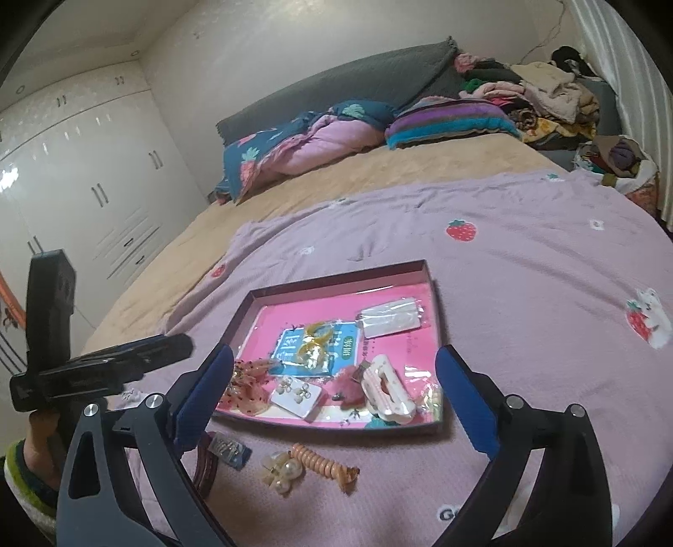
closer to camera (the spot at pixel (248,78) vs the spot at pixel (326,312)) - The spot at pixel (326,312)
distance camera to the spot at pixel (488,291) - 1.0 ft
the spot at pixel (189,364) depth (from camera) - 1.3 ft
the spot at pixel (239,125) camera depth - 6.3 ft
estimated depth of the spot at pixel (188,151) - 7.6 ft
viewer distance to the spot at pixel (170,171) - 7.3 ft
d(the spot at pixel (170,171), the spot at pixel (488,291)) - 9.9 ft
